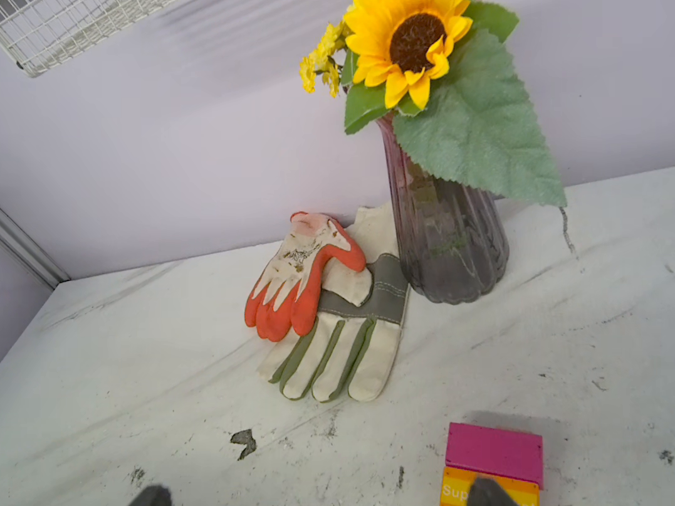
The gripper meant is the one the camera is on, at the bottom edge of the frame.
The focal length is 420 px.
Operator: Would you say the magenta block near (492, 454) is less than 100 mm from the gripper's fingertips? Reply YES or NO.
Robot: NO.
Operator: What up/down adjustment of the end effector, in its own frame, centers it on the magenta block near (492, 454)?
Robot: Down: 150 mm.
